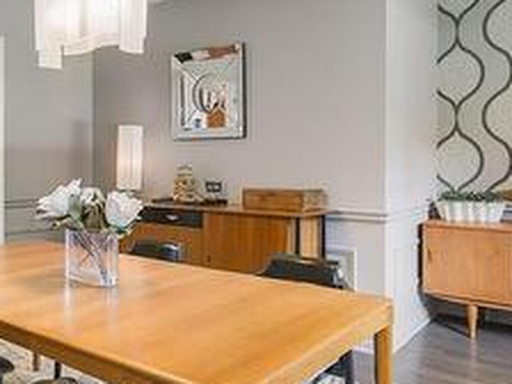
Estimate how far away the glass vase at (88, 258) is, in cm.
190.5
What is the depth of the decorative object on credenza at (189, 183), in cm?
405.1
